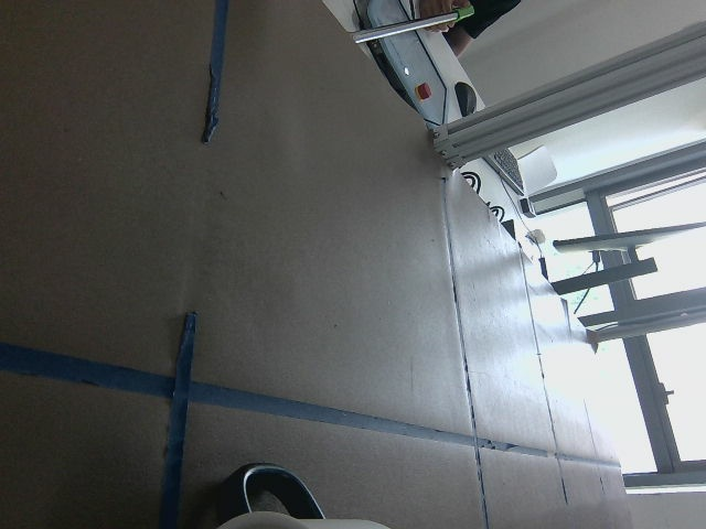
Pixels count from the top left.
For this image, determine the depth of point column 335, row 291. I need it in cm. approx. 39.1 cm
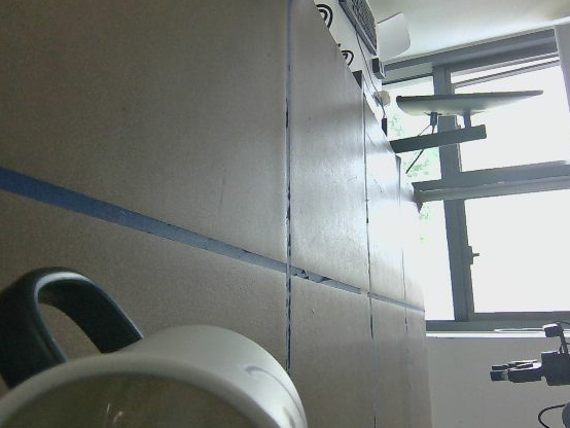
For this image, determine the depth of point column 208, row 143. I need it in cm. approx. 37.5 cm
